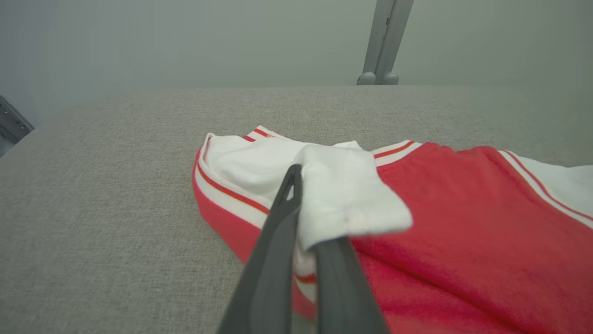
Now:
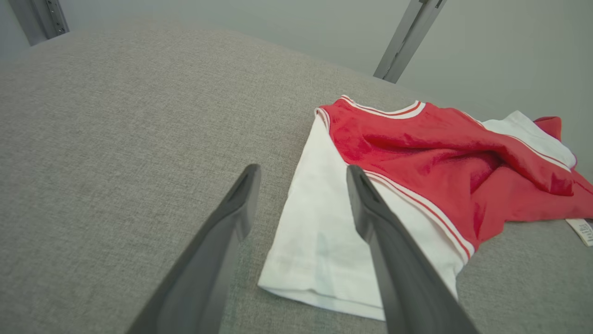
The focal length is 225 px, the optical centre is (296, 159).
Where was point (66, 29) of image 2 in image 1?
[27, 126]
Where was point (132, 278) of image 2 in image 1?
out of view
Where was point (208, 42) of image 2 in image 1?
[134, 139]
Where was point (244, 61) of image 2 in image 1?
[183, 158]
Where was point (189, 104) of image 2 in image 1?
[101, 302]
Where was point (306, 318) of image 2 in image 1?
out of view
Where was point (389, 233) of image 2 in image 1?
on the gripper
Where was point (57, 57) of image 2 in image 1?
out of view
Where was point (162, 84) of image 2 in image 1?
[64, 267]
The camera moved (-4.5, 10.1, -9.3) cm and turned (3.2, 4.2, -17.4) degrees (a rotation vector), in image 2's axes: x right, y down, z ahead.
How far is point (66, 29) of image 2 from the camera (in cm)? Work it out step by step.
Same point in image 1: (27, 126)
Lens distortion: too large to triangulate
Depth by eye ≈ 65.1 cm
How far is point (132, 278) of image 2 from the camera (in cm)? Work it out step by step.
Same point in image 1: out of view, so can't triangulate
Depth by eye ≈ 11.4 cm
